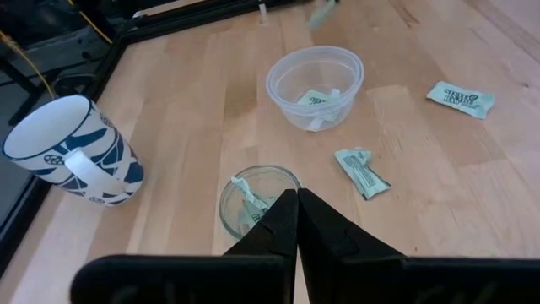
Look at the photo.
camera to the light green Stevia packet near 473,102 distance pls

I'd say 288 mm.

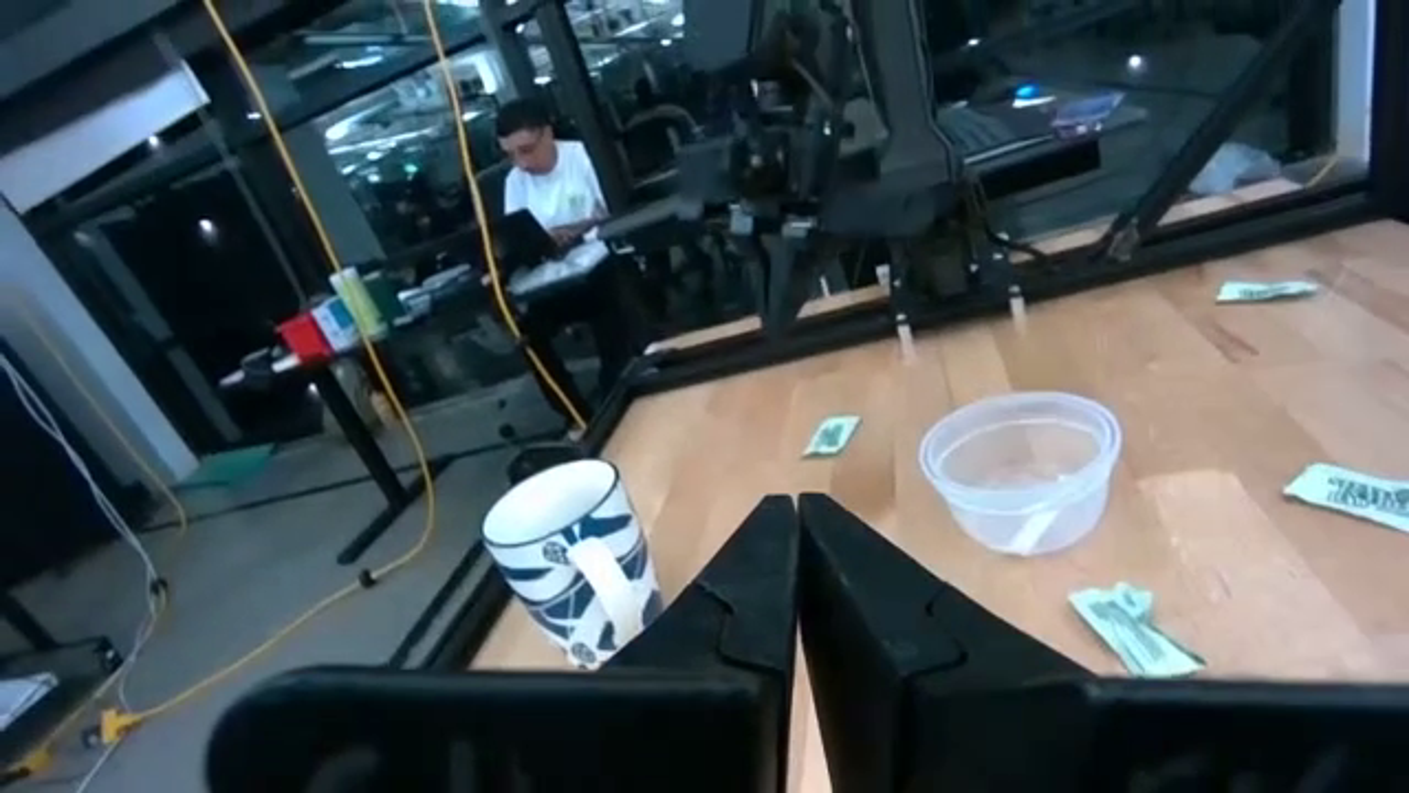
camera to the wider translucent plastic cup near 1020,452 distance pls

I'd say 440 mm.

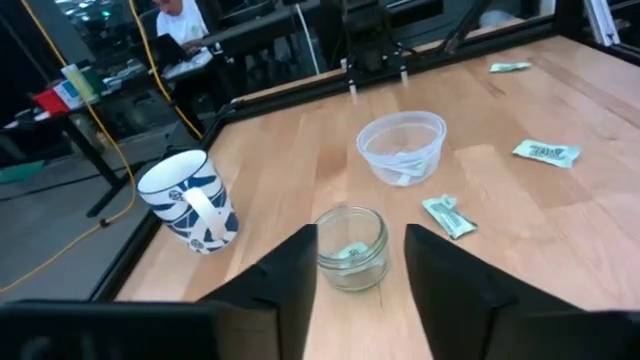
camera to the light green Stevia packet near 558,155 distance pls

I'd say 351 mm.

